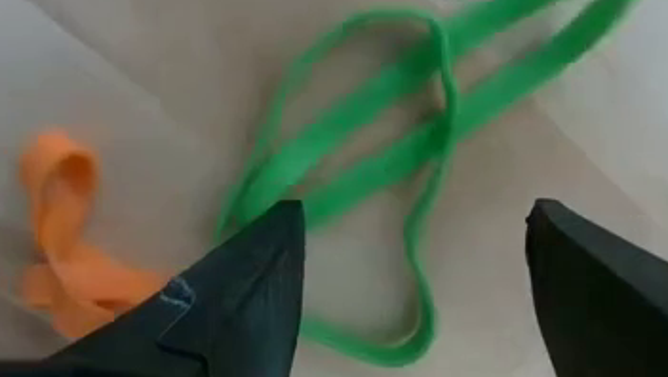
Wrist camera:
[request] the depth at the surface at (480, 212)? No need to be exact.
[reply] 12 centimetres
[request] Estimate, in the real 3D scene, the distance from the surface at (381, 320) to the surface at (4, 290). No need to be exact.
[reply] 7 centimetres
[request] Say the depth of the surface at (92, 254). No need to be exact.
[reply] 11 centimetres
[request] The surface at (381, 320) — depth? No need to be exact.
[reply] 12 centimetres
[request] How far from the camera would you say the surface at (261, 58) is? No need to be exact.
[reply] 11 centimetres
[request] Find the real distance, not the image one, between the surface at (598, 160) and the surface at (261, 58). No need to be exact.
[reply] 7 centimetres
